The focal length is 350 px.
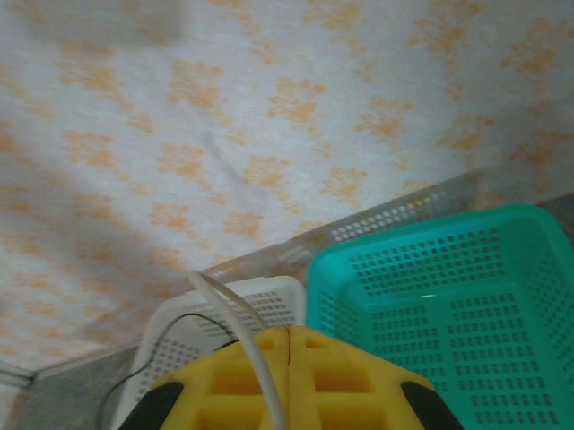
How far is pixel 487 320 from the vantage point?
1.306 ft

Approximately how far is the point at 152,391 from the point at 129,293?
58.4cm

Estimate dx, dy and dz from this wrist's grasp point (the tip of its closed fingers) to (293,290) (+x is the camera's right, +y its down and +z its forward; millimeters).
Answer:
(3, 62, 341)

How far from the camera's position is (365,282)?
45.9cm

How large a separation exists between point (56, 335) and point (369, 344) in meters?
0.613

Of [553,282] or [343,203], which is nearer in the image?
[553,282]

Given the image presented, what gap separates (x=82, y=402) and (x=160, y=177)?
521mm

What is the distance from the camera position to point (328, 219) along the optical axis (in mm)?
468

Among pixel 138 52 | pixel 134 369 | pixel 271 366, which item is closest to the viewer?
pixel 271 366

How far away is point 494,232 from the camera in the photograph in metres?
0.373

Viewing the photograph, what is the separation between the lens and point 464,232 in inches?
14.98

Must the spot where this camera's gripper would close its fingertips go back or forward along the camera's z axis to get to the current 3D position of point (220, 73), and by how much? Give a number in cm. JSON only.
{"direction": "forward", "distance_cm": 22.3}

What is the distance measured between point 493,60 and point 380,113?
108 mm

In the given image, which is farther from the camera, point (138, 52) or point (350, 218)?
point (350, 218)

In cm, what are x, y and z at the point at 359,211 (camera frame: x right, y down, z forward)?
(9.0, 0.0, 46.0)

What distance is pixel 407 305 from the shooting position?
0.453 metres

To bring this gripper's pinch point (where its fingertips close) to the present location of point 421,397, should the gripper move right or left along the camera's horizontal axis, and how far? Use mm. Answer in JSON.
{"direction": "right", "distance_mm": 22}

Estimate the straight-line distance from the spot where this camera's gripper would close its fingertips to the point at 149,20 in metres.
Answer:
0.291

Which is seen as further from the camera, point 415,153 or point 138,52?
point 415,153

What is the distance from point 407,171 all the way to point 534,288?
7.23 inches

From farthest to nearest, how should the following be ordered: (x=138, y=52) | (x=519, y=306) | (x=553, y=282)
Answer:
(x=519, y=306) → (x=553, y=282) → (x=138, y=52)

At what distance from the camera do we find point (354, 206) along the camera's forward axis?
0.452 meters

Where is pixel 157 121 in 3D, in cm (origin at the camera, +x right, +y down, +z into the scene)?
(-13.3, -9.1, 34.9)

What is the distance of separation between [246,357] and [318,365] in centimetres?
1.5

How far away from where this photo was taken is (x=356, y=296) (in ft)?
1.525

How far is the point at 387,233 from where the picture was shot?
0.416 metres

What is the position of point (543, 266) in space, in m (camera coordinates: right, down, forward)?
(0.249, 0.054, 0.343)
